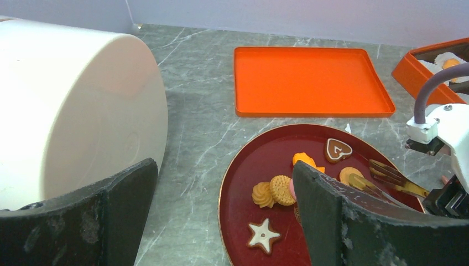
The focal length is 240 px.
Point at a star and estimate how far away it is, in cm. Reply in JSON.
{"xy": [264, 236], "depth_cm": 33.2}
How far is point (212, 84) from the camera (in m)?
0.52
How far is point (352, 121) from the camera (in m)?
0.47
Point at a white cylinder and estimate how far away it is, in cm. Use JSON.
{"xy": [83, 106], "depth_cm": 18.3}
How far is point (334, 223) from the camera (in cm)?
8.7
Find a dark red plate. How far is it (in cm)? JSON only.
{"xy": [261, 162], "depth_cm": 41.0}
